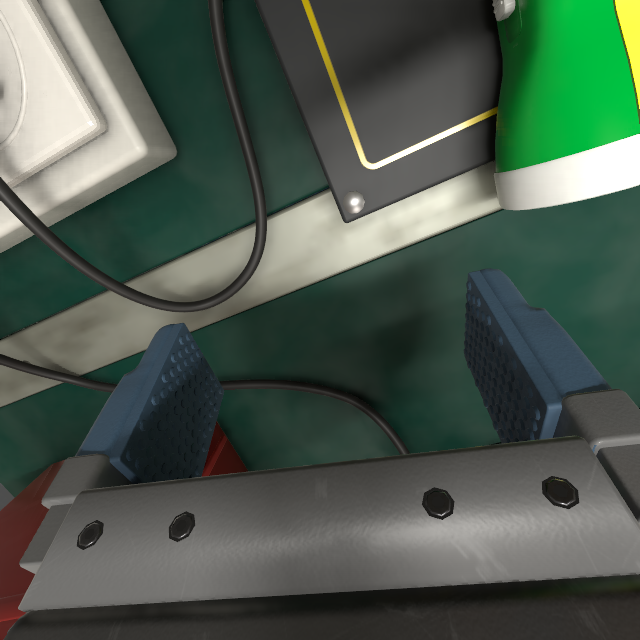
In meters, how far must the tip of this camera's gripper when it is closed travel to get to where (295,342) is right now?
0.08

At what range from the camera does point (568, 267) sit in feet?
0.58

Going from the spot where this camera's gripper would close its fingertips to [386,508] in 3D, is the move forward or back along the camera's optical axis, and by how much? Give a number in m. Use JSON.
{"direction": "back", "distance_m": 0.074}

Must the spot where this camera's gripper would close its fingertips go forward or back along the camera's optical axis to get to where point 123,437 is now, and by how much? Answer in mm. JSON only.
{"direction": "back", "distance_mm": 40}

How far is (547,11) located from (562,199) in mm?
51

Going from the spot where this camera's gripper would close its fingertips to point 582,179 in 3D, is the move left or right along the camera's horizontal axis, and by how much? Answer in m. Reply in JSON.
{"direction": "right", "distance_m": 0.074}

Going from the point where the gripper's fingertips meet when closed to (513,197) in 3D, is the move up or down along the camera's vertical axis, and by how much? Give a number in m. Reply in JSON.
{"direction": "up", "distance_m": 0.050}

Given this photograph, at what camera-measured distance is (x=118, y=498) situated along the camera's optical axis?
6.9 cm

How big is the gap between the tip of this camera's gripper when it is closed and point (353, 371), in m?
0.09

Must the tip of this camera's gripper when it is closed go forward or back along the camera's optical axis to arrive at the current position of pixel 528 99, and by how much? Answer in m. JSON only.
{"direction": "back", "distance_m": 0.020}

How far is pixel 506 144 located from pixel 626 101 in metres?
0.03

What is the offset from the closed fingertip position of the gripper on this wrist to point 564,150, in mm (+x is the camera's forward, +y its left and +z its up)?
(-23, -69, 57)

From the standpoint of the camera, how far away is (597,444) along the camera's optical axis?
0.210ft

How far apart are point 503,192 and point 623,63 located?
0.04m

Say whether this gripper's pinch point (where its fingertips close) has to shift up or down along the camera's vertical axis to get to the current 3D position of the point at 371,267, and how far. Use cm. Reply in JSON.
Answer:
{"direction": "up", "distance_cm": 3.4}

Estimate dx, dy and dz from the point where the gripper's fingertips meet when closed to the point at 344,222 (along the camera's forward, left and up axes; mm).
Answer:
(42, -8, 54)

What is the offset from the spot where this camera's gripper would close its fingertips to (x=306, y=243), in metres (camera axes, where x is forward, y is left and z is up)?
(0.054, 0.010, 0.046)

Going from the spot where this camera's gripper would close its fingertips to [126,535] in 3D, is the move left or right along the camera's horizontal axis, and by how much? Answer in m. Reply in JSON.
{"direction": "left", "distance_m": 0.037}

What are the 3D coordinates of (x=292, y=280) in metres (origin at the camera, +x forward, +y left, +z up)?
(0.194, 0.015, 0.021)

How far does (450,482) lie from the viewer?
0.192 ft
